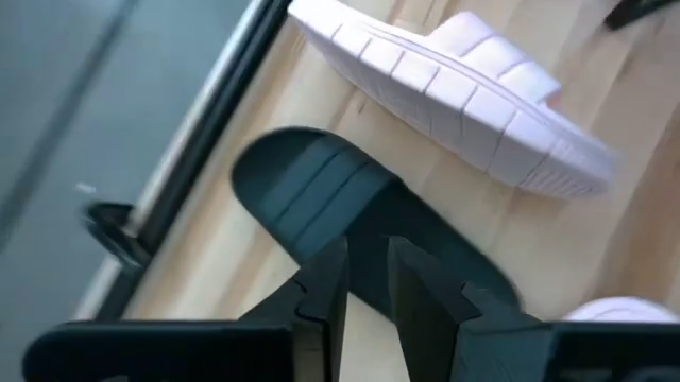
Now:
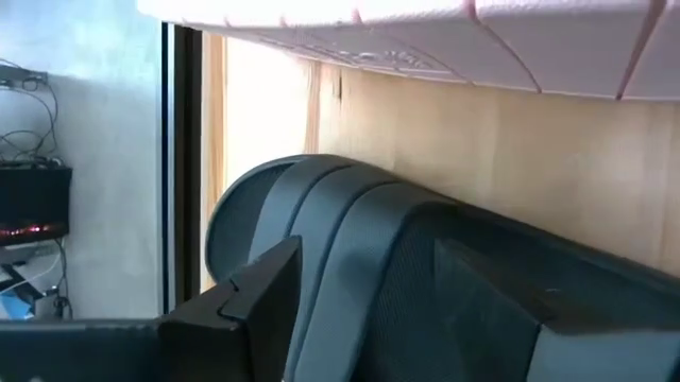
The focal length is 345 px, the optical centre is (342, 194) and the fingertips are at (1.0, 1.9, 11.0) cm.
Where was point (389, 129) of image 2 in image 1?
[381, 141]
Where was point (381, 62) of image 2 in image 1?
[402, 108]
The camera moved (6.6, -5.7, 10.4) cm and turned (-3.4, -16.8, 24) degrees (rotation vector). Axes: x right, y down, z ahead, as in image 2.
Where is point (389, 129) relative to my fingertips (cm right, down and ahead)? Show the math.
In image 1: (381, 141)
Lens distortion: small
Corrected for the turn = (381, 141) rotated by (3.4, 16.8, -24) degrees = (456, 81)
Parallax in x = 456 − 389 = 67 px
Pixels from centre = 456 − 342 = 114 px
Depth = (focal length × move right − pixels from centre × move ahead) ÷ parallax = (345 × 6.6 − 114 × 10.4) ÷ 67 = (2277 − 1185.6) ÷ 67 = 1091.4 ÷ 67 = 16.3 cm
Right of the camera = (x − centre x) × depth ÷ focal length = (389 − 342) × 16.3 ÷ 345 = 2.2 cm
Down from the camera = (y − centre y) × depth ÷ focal length = (129 − 194) × 16.3 ÷ 345 = -3.1 cm
Offset = (right, down, depth) − fingertips = (2.2, -3.1, 16.3) − (1.0, 1.9, 11.0) = (1.2, -5.0, 5.3) cm
Between the fingers? no
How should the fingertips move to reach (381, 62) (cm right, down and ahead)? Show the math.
In image 1: (402, 108)
Lens distortion: small
Corrected for the turn = (402, 108) rotated by (3.4, 16.8, -24) degrees = (463, 37)
Parallax in x = 463 − 381 = 82 px
Pixels from centre = 463 − 342 = 121 px
Depth = (focal length × move right − pixels from centre × move ahead) ÷ parallax = (345 × 6.6 − 121 × 10.4) ÷ 82 = (2277 − 1258.4) ÷ 82 = 1018.6 ÷ 82 = 12.4 cm
Right of the camera = (x − centre x) × depth ÷ focal length = (381 − 342) × 12.4 ÷ 345 = 1.4 cm
Down from the camera = (y − centre y) × depth ÷ focal length = (62 − 194) × 12.4 ÷ 345 = -4.7 cm
Offset = (right, down, depth) − fingertips = (1.4, -4.7, 12.4) − (1.0, 1.9, 11.0) = (0.4, -6.6, 1.4) cm
Between the fingers? no
